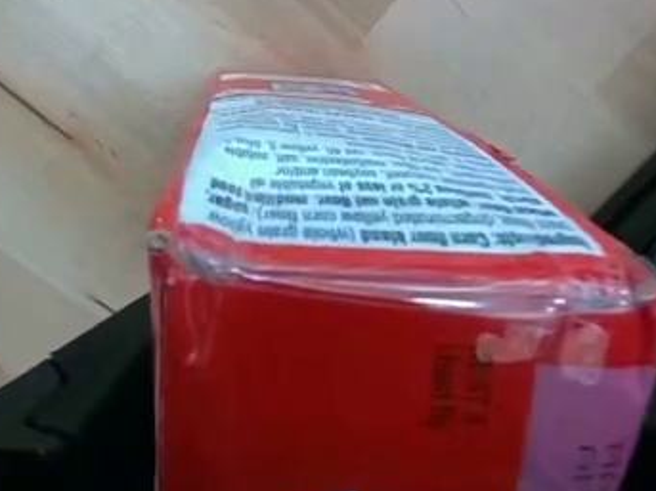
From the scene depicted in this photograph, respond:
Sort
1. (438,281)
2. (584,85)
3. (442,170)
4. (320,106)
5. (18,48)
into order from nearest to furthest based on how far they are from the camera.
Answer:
(438,281), (442,170), (320,106), (18,48), (584,85)

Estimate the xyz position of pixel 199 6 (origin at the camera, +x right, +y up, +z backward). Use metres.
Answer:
(-0.032, 0.060, -0.150)

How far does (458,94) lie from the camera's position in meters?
0.165

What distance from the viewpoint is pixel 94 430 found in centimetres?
6.3

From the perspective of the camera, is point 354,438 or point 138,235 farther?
point 138,235

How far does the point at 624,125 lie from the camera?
17.3 cm

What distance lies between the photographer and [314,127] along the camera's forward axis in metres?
0.104

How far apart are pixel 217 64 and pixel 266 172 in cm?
8.9

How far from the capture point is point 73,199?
6.46 inches

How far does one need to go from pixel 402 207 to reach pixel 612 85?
125 mm

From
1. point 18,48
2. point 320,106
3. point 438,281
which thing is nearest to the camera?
point 438,281

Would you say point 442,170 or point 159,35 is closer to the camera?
point 442,170

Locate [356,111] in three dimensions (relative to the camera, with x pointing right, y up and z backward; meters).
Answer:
(0.005, 0.026, -0.121)

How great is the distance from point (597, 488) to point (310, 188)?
0.140 feet

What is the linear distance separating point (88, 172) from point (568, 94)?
0.427 feet

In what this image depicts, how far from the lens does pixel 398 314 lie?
0.056 m

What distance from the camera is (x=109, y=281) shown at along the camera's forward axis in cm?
17.4

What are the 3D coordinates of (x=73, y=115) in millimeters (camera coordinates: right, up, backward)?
(-67, 34, -156)

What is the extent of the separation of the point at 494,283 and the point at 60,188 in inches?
5.45

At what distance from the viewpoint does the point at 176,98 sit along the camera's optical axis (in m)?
0.157

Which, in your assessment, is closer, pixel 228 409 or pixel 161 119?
pixel 228 409

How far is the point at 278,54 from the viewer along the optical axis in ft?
0.512
